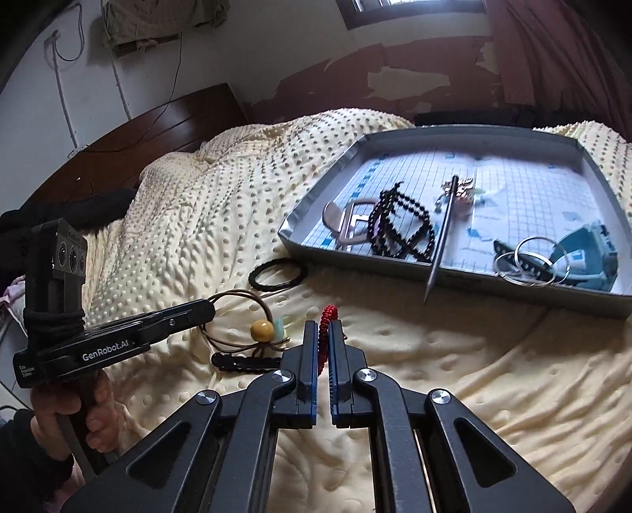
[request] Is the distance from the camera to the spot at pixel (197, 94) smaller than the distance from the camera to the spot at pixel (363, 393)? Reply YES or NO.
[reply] NO
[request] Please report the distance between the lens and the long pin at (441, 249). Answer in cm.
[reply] around 15 centimetres
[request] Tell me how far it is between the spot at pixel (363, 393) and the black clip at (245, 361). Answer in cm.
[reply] around 12 centimetres
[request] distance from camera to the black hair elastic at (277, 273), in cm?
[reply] around 24 centimetres
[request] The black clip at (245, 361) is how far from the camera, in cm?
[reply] around 17 centimetres
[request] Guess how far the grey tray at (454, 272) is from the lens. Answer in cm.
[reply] around 14 centimetres
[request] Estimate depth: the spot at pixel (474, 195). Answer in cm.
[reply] around 20 centimetres
